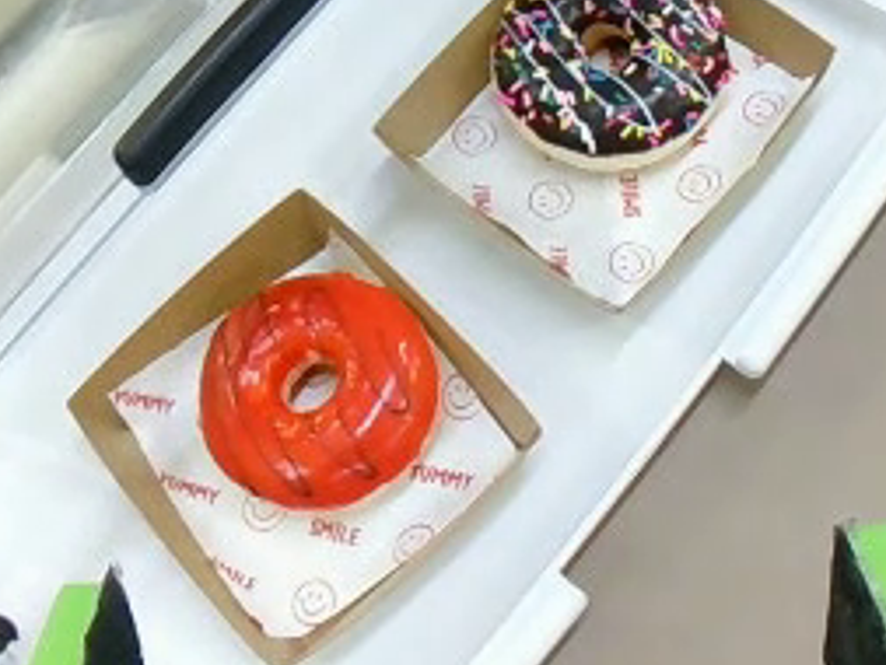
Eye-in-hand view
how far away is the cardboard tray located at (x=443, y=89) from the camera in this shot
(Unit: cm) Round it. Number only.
52
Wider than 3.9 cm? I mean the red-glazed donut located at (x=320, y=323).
yep
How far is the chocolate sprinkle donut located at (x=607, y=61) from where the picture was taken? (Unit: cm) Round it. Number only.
50
